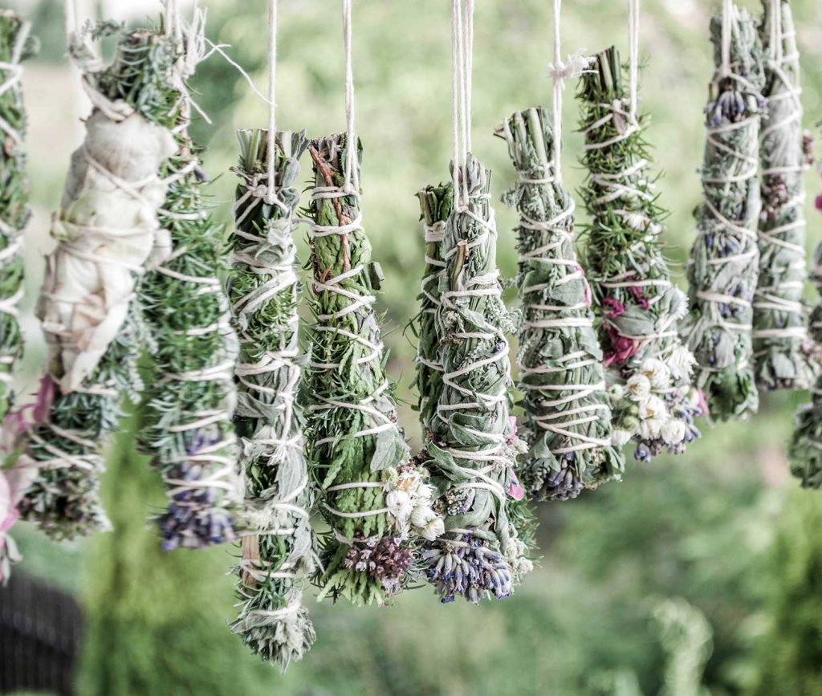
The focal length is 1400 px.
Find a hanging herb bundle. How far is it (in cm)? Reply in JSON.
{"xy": [269, 404], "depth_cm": 52.3}
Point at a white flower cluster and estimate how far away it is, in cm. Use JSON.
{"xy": [657, 399], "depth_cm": 59.2}
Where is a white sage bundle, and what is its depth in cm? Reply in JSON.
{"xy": [99, 280], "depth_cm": 46.8}
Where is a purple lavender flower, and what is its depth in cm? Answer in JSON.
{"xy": [468, 570], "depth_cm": 55.1}
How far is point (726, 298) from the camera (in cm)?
61.6
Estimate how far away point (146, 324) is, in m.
0.489
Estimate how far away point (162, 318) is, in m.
0.488
